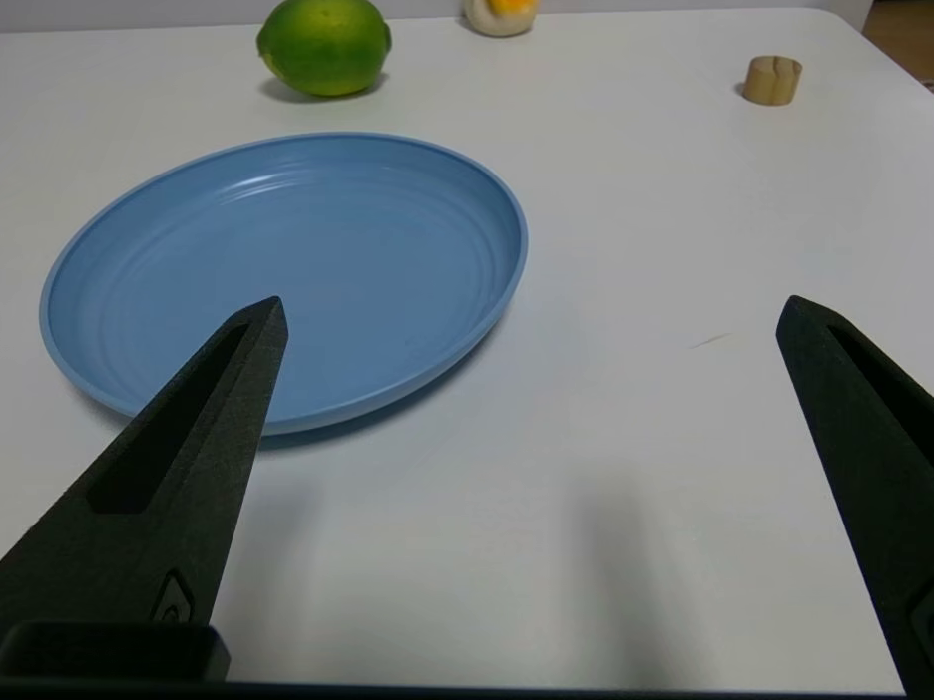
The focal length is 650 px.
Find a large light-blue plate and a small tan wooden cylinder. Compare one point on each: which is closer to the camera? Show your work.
Large light-blue plate: pixel (364, 224), depth ≈ 31.8 cm
Small tan wooden cylinder: pixel (772, 78), depth ≈ 40.7 cm
Comparison: 31.8 < 40.7
Closer: large light-blue plate
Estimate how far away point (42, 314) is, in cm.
24.4
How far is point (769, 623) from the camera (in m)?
0.18
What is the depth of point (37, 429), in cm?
24.0
